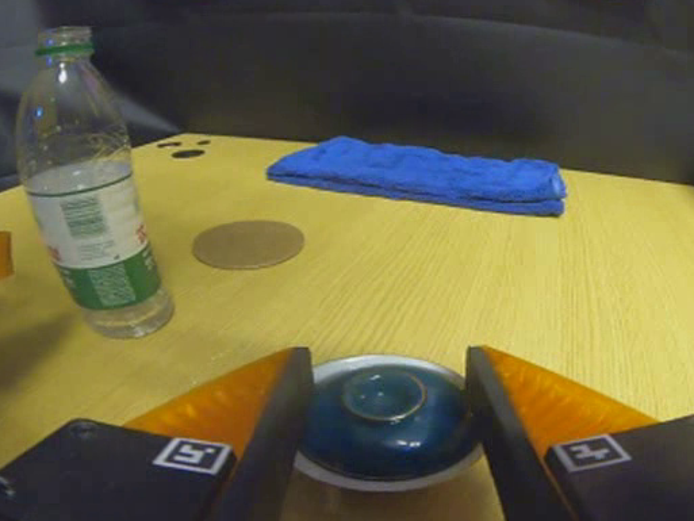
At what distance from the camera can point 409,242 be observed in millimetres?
398

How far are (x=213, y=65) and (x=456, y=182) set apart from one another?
0.49 metres

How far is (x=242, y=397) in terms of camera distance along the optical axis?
0.379 ft

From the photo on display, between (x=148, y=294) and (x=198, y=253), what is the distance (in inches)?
4.82

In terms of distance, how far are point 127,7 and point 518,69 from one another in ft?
2.35

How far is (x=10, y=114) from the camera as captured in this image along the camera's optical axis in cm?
78.9

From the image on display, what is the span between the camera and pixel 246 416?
10.5 centimetres

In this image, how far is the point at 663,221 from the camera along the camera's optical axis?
422mm

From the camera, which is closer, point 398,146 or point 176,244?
point 176,244

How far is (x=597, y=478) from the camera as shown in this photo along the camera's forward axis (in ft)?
0.21

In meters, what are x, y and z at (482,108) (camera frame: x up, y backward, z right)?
(0.246, -0.585, 0.194)

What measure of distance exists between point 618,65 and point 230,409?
624 millimetres

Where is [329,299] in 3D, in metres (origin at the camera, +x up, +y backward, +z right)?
(-0.031, -0.314, -0.012)

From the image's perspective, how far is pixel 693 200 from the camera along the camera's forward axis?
1.564ft

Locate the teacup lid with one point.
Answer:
[384,406]

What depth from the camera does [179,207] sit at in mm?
487

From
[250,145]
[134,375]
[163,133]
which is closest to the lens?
[134,375]

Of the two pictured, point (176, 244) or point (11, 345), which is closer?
point (11, 345)
